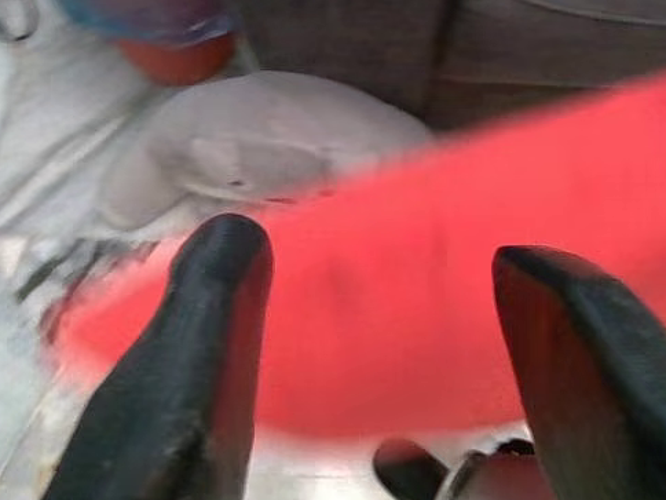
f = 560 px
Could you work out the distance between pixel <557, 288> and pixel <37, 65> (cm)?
97.6
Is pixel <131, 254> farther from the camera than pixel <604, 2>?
Yes.
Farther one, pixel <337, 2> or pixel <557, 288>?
pixel <337, 2>
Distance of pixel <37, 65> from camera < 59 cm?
No.
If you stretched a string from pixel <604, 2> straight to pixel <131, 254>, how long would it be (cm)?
64.5
